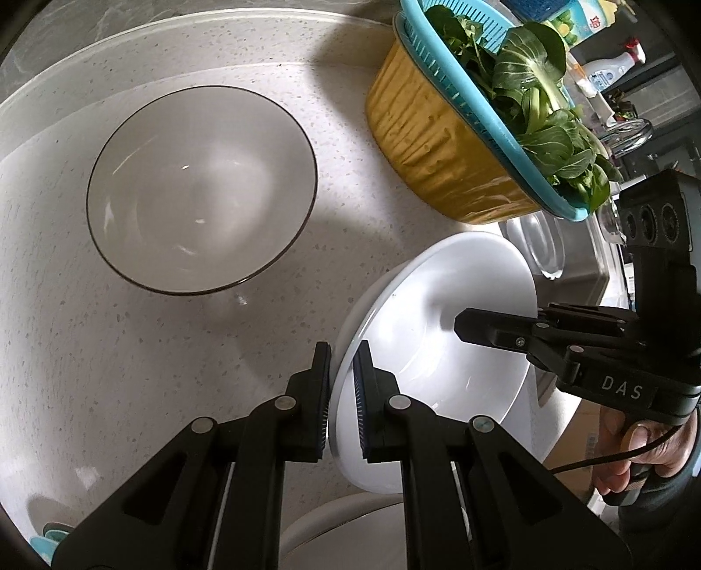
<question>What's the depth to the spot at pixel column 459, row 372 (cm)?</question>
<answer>15.3 centimeters</answer>
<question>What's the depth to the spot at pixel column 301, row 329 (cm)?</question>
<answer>16.5 centimeters</answer>
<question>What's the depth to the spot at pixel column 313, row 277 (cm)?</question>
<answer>17.2 centimeters</answer>
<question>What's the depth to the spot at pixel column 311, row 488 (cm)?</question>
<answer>14.9 centimeters</answer>
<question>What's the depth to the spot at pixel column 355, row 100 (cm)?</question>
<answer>20.8 centimeters</answer>
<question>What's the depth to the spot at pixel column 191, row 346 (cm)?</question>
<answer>13.8 centimeters</answer>
